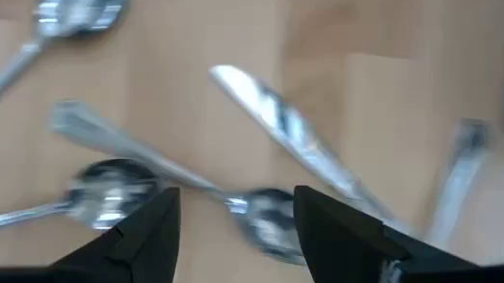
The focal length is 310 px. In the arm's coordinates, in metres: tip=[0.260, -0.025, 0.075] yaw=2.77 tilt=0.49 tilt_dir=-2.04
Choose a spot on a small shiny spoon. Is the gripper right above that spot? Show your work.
Small shiny spoon: pixel (260, 208)
Spot straight below the gripper: (218, 199)
Offset right in the image: about 0.027 m
Offset up in the image: about -0.005 m
Image right, in the arm's axes = (cos(yaw), sin(yaw)) = (cos(2.77), sin(2.77)) = (-0.932, 0.363)
Image up, in the arm's axes = (-sin(yaw), cos(yaw)) = (-0.363, -0.932)
Move = offset right * image right + offset up * image up = 0.027 * (-0.932, 0.363) + (-0.005) * (-0.363, -0.932) = (-0.023, 0.014) m
Target = tip + move = (0.260, -0.025) + (-0.023, 0.014) = (0.237, -0.011) m
Distance to move = sqrt((-0.023)^2 + 0.014^2) = 0.027 m
Lined up (within 0.02 m)? 0.027 >= 0.02, so no
